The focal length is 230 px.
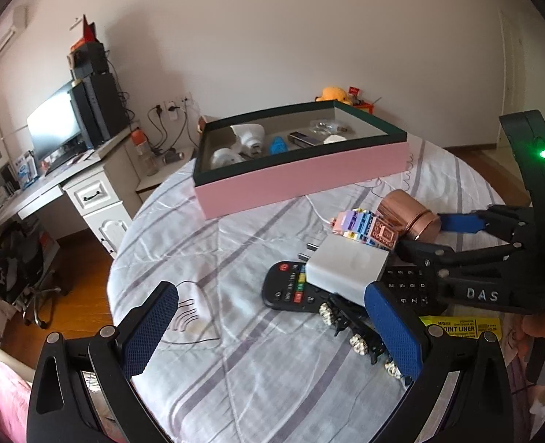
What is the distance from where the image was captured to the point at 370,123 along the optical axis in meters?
0.32

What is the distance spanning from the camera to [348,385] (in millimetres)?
105

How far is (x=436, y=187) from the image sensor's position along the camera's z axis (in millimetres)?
234

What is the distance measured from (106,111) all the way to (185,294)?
3.714 ft

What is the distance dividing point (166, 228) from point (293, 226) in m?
0.15

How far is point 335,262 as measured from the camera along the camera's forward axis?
0.14m

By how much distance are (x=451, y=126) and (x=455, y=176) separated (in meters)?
2.06

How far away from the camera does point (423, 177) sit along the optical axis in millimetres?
254

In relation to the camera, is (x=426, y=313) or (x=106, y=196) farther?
(x=106, y=196)

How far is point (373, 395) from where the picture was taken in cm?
9.6

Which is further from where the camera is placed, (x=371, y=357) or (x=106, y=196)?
(x=106, y=196)

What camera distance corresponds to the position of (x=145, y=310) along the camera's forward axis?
0.08 m

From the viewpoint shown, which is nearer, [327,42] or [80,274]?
[327,42]

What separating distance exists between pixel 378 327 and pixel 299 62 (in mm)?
1393

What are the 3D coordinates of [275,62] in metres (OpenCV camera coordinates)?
(0.019, -0.903, 1.055)

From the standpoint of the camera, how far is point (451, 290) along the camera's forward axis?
9.6 cm

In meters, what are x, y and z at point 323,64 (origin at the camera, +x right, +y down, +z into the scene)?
(0.311, -0.945, 1.097)

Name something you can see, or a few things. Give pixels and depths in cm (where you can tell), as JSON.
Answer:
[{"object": "cup", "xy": [408, 215], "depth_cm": 16.3}, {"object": "monitor", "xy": [55, 130]}, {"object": "black beaded clip", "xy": [355, 328], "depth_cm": 12.3}, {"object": "black remote", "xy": [293, 288], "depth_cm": 16.1}, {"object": "yellow highlighter", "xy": [462, 327]}]
